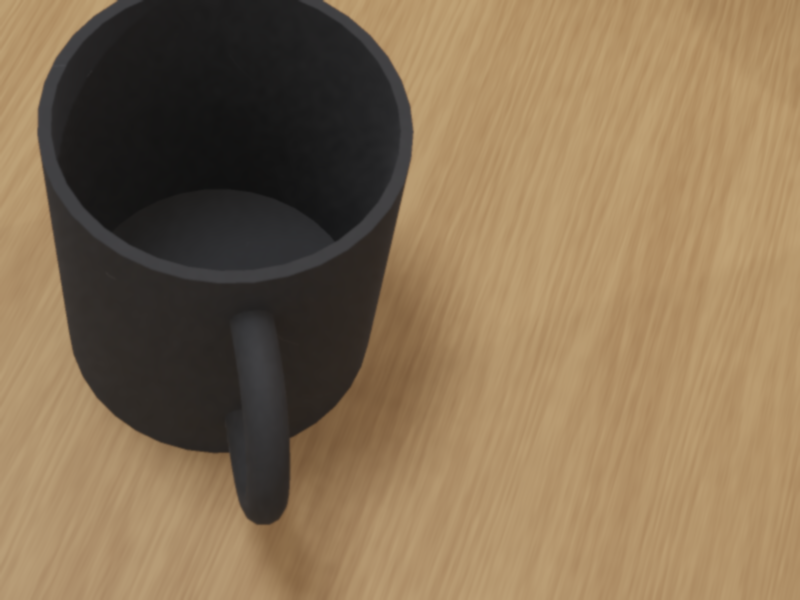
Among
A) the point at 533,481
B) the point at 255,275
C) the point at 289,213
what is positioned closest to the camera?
the point at 255,275

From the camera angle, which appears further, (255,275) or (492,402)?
(492,402)

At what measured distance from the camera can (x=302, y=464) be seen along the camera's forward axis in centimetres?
39.1

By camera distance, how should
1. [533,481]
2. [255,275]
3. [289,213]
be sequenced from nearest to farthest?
1. [255,275]
2. [533,481]
3. [289,213]

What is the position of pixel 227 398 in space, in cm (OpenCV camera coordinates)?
(-4.3, 2.4, 36.0)

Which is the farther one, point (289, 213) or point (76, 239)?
point (289, 213)

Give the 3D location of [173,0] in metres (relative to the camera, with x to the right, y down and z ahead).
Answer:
(-0.054, -0.071, 0.347)

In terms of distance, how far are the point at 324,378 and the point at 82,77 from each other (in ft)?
0.314

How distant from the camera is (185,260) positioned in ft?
1.351

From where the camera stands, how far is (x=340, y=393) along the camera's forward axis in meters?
0.396

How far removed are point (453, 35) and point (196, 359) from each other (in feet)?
0.569

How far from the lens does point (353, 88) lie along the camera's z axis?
0.360m

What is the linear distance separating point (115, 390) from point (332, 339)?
0.062 m

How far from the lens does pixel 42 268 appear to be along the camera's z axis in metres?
0.409

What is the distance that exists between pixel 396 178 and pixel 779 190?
17.5cm

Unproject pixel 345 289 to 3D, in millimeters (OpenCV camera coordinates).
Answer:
(-12, -2, 334)

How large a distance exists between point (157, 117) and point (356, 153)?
5.4 cm

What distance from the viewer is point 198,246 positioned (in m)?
0.414

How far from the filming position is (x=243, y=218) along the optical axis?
421mm

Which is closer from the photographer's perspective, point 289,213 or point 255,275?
point 255,275

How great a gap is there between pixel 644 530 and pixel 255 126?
0.498 ft

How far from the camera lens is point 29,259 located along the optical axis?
16.16 inches

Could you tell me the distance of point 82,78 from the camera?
34.3cm
